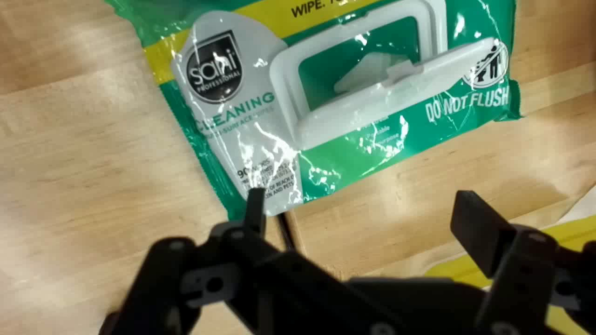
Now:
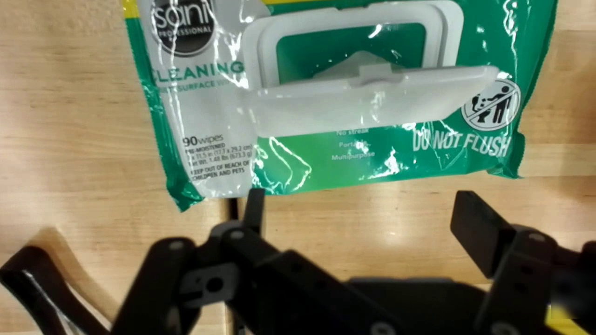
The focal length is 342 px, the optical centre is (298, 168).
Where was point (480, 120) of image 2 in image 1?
[480, 79]
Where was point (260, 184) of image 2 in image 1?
[309, 190]
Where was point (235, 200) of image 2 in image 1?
[282, 213]
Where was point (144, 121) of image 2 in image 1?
[191, 168]
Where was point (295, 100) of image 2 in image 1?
[338, 111]
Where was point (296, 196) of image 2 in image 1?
[338, 192]
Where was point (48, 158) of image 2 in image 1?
[111, 228]
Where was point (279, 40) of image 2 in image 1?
[299, 64]
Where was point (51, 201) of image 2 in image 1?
[122, 265]
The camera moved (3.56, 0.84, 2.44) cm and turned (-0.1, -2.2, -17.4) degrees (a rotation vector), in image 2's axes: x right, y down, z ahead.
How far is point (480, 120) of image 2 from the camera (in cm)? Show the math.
In image 1: (480, 79)
Lens distortion: small
Corrected for the turn = (480, 79) rotated by (0.1, 2.2, 17.4) degrees = (516, 138)
Shift in x = 516 − 480 = 36 px
Pixels from centre = 516 − 298 = 218 px
Depth = (focal length × move right − pixels from centre × move ahead) ÷ shift = (342 × 3.56 − 218 × 2.44) ÷ 36 = (1217.52 − 531.92) ÷ 36 = 685.6 ÷ 36 = 19.0 cm
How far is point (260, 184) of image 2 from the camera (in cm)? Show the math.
In image 1: (309, 190)
Lens distortion: small
Corrected for the turn = (309, 190) rotated by (0.1, 2.2, 17.4) degrees = (315, 194)
Shift in x = 315 − 260 = 55 px
Pixels from centre = 315 − 298 = 17 px
Depth = (focal length × move right − pixels from centre × move ahead) ÷ shift = (342 × 3.56 − 17 × 2.44) ÷ 55 = (1217.52 − 41.48) ÷ 55 = 1176.04 ÷ 55 = 21.4 cm
